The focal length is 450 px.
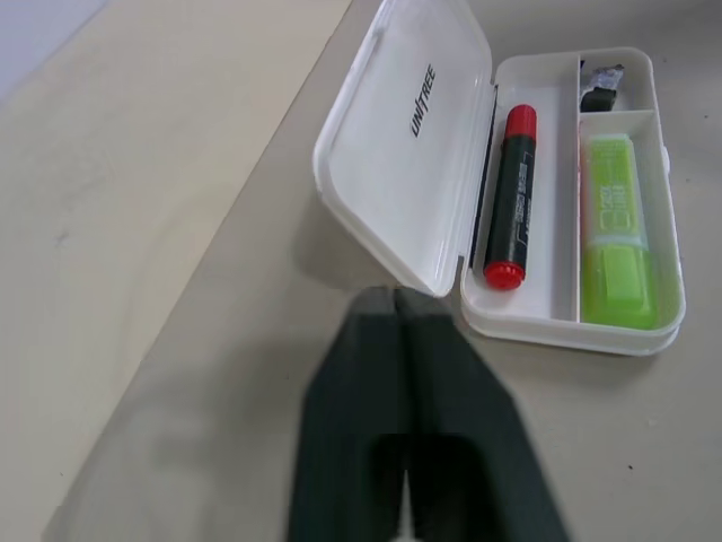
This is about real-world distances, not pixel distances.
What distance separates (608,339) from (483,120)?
0.458ft

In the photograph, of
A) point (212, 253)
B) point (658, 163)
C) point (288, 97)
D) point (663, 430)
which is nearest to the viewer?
point (663, 430)

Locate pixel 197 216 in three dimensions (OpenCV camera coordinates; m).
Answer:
(-0.116, -0.041, 0.322)

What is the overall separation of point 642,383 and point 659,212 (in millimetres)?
83

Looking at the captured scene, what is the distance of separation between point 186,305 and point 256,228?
66 millimetres

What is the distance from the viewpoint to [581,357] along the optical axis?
0.602 feet

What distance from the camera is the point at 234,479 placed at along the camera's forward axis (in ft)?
0.632

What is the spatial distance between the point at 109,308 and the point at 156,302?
0.114 feet

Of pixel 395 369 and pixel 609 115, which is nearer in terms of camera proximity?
pixel 395 369

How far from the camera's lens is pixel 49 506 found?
209 mm

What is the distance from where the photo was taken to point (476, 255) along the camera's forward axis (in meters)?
0.215

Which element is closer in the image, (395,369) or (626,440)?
(395,369)

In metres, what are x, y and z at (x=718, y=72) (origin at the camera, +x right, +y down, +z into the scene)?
(0.209, -0.116, 0.256)

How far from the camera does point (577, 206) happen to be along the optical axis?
0.705 ft

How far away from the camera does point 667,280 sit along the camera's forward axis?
18.3 centimetres

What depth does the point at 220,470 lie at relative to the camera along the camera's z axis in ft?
0.646

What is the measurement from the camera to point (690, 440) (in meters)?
0.154

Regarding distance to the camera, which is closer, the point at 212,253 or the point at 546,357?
the point at 546,357

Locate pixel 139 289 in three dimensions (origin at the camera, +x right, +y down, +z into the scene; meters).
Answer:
(-0.143, 0.011, 0.289)

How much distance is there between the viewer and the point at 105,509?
0.200 metres

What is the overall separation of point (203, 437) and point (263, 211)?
0.152 m

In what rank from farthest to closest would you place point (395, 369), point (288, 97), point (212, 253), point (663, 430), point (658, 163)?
point (288, 97) → point (212, 253) → point (658, 163) → point (663, 430) → point (395, 369)

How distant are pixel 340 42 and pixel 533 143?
0.764ft
